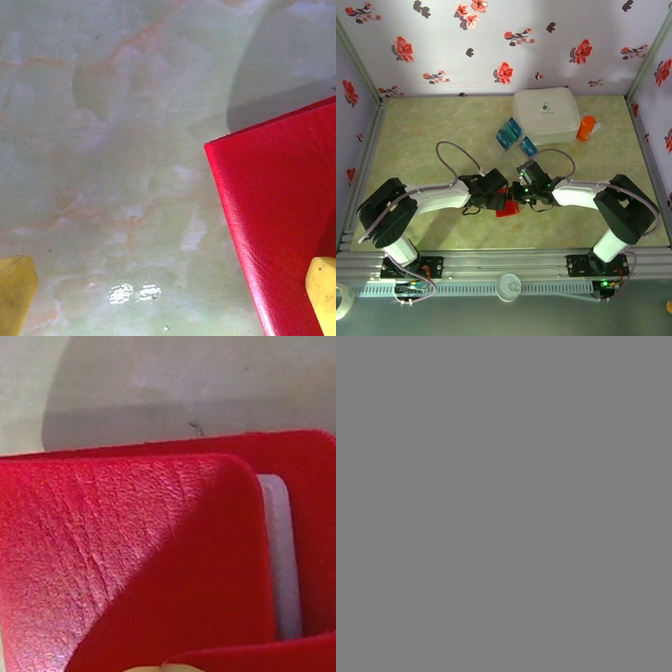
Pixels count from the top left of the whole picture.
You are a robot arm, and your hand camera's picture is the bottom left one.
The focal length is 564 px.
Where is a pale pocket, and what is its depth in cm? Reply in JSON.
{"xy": [278, 561], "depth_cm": 9.1}
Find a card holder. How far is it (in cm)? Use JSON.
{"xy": [120, 561], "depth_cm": 10.3}
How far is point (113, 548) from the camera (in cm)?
10.4
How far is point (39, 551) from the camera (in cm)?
11.6
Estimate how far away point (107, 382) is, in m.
0.116
